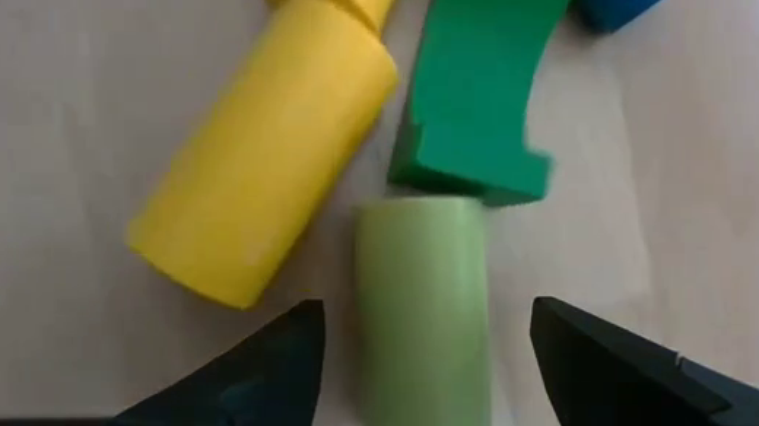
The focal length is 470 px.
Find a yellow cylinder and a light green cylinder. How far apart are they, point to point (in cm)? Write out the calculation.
Yellow cylinder: at (216, 228), depth: about 8.9 cm
Light green cylinder: at (421, 277), depth: about 9.5 cm
Offset in the image plane: about 4.0 cm
Depth offset = 9.5 - 8.9 = 0.6 cm
Straight-line distance = sqrt(offset in the image plane^2 + depth offset^2) = sqrt(4.0^2 + 0.6^2) = 4.0 cm
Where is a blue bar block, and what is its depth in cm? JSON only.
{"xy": [612, 8], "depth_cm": 11.1}
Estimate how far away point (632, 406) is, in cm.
7.0
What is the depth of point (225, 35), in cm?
11.7
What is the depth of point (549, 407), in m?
0.13
